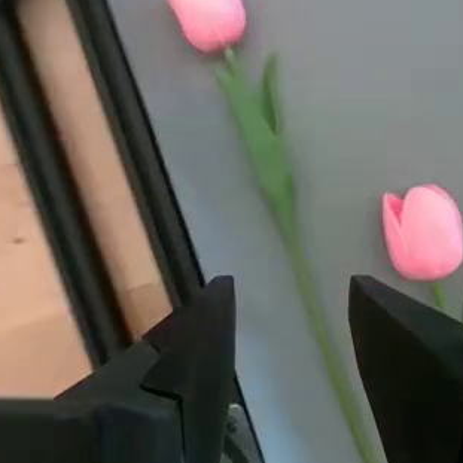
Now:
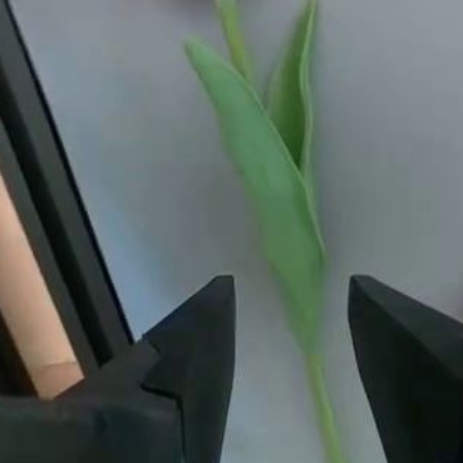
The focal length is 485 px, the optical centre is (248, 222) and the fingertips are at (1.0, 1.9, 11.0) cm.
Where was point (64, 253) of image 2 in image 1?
[152, 198]
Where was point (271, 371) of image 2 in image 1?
[265, 261]
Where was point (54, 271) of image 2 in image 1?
[146, 212]
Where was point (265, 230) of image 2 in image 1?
[258, 166]
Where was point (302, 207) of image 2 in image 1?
[277, 153]
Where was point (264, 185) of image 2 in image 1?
[256, 141]
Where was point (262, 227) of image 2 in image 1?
[256, 165]
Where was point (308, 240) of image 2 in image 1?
[282, 167]
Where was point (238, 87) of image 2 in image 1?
[241, 92]
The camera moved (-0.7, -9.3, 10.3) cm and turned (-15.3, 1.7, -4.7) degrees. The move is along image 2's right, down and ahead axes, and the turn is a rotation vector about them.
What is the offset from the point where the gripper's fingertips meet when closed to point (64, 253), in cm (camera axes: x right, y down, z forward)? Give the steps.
Same point in image 1: (152, 198)
Lens distortion: small
With the camera's turn undone = (152, 198) rotated by (15.3, -1.7, 4.7) degrees = (139, 54)
Parallax in y = 54 - 253 = -199 px
Pixels from centre = 54 - 222 = -168 px
Depth = (focal length * move down - pixels from centre * move ahead) / parallax = (485 * (-9.3) - (-168) * 10.3) / (-199) = (-4510.5 - (-1730.4)) / (-199) = -2780.1 / (-199) = 14.0 cm
Right of the camera = (x - centre x) * depth / focal length = (64 - 248) * 14.0 / 485 = -5.3 cm
Down from the camera = (y - centre y) * depth / focal length = (253 - 222) * 14.0 / 485 = 0.9 cm
From the fingertips = (right, down, depth) - fingertips = (-5.3, 0.9, 14.0) - (1.0, 1.9, 11.0) = (-6.3, -1.0, 3.0) cm
Would closing now pinch that exact spot? no
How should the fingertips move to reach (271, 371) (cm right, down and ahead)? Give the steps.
Same point in image 1: (265, 261)
Lens distortion: small
With the camera's turn undone = (265, 261) rotated by (15.3, -1.7, 4.7) degrees = (253, 131)
Parallax in y = 131 - 371 = -240 px
Pixels from centre = 131 - 222 = -91 px
Depth = (focal length * move down - pixels from centre * move ahead) / parallax = (485 * (-9.3) - (-91) * 10.3) / (-240) = (-4510.5 - (-937.3)) / (-240) = -3573.2 / (-240) = 14.9 cm
Right of the camera = (x - centre x) * depth / focal length = (271 - 248) * 14.9 / 485 = 0.7 cm
Down from the camera = (y - centre y) * depth / focal length = (371 - 222) * 14.9 / 485 = 4.6 cm
From the fingertips = (right, down, depth) - fingertips = (0.7, 4.6, 14.9) - (1.0, 1.9, 11.0) = (-0.3, 2.7, 3.9) cm
Would closing now pinch that exact spot? no
